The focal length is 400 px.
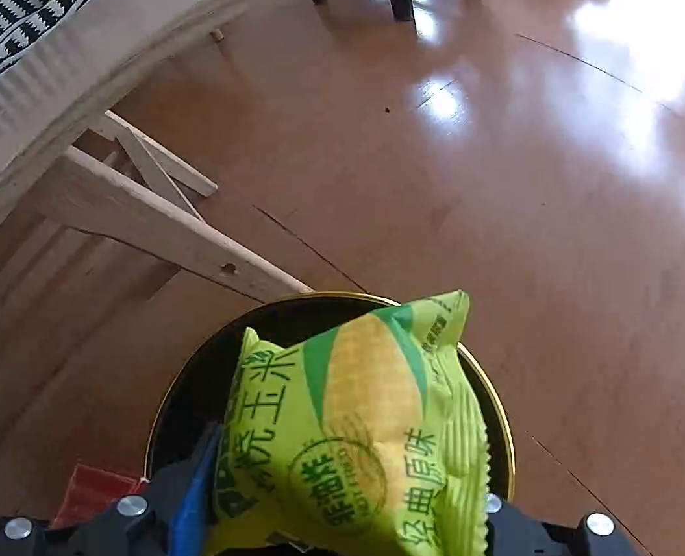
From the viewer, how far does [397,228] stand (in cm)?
63.3

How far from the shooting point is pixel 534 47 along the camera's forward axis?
825 millimetres

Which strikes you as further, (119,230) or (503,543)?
(119,230)

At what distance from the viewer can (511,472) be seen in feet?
0.700

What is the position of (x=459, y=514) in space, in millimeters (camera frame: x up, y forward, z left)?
(-48, 69, -25)

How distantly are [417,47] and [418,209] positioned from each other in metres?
0.546

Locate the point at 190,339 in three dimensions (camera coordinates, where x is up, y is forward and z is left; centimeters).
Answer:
(-9.8, 61.7, 24.9)

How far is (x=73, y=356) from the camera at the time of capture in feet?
2.149

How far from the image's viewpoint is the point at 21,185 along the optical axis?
0.451 feet

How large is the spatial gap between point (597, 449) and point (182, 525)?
53.5cm

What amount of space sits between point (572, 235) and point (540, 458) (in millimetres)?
345

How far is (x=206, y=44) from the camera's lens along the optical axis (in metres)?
1.190

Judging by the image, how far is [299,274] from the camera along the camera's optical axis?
63.0 cm

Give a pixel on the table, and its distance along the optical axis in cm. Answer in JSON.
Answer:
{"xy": [113, 75], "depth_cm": 14.1}

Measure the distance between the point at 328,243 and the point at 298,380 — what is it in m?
0.558

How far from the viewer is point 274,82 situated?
929mm

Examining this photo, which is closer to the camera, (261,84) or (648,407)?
(648,407)

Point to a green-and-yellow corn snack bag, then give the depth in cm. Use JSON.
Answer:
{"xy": [353, 425], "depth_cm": 8.2}

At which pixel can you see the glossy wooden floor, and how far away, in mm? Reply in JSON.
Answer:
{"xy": [631, 199], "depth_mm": 571}

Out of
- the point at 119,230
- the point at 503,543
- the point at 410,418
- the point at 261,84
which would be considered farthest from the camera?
the point at 261,84
